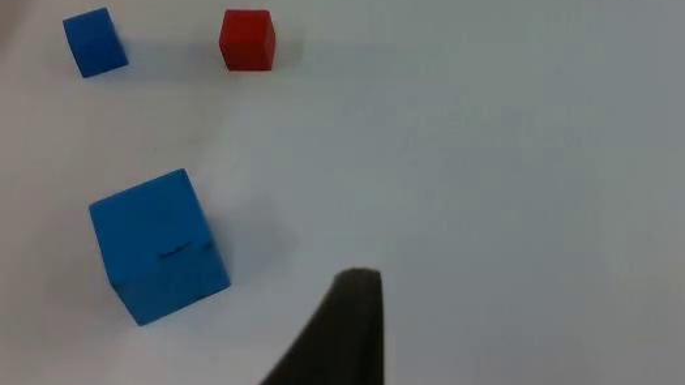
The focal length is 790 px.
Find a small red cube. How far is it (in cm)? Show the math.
Position in the image: (248, 38)
Edge pixels: (247, 9), (247, 71)
Size in pixels = 71 - 9 = 62 px
Actual size ≈ 4.0 cm
Distance from the camera = focal length · actual size / size in pixels = 790 · 4.0 / 62 = 51.0 cm
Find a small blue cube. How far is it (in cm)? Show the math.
Position in the image: (95, 41)
Edge pixels: (85, 12), (105, 71)
Size in pixels = √((105 - 85)² + (71 - 12)²) = 62 px
Actual size ≈ 4.0 cm
Distance from the camera = focal length · actual size / size in pixels = 790 · 4.0 / 62 = 51.0 cm
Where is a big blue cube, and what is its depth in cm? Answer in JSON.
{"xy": [158, 247], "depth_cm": 38.4}
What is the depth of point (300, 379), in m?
0.084
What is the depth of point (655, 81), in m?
0.509
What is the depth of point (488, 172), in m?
0.465
